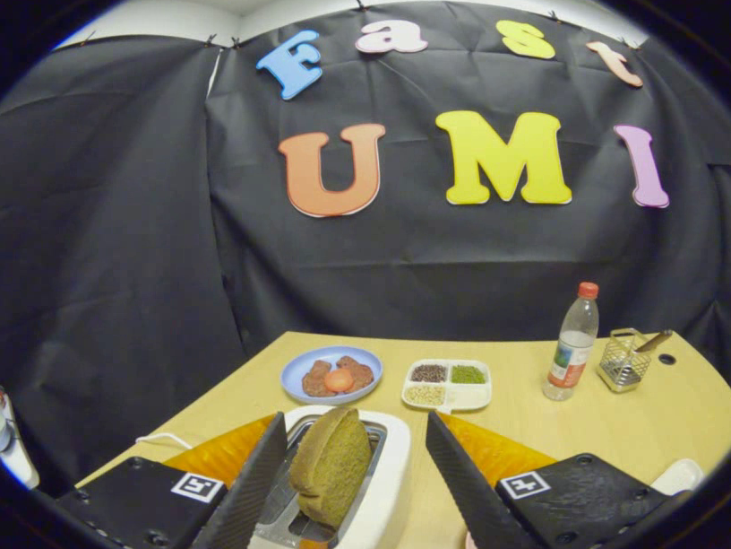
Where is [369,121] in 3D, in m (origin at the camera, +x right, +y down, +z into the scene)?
(0.011, -0.490, 0.698)

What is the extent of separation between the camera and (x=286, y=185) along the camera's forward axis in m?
0.775

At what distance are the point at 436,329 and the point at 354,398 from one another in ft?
1.288

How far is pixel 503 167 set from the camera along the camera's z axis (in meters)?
0.641

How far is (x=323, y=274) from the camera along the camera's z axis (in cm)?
80.1

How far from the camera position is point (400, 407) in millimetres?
430

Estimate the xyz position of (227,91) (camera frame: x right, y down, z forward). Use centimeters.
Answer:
(-46.0, -72.3, 69.0)

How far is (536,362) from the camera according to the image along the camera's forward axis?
504 millimetres

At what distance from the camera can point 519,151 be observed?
0.616 metres

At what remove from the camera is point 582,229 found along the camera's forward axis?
1.972 feet

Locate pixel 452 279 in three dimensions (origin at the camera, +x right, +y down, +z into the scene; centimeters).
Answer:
(22.7, 1.3, 72.9)

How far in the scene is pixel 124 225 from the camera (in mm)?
516

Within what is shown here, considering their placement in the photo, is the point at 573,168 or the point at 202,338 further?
the point at 202,338

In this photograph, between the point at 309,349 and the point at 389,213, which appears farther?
the point at 389,213

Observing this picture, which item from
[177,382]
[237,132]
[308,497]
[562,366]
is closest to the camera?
[308,497]

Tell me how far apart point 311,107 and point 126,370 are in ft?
3.210

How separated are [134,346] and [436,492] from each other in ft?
2.427

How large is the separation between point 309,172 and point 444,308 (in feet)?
1.861

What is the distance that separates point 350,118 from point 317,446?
845 millimetres

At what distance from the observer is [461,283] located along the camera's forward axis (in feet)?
2.378

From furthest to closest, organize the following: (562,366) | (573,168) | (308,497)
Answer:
(573,168) → (562,366) → (308,497)

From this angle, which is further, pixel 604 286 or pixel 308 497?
pixel 604 286

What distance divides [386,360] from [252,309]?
487mm
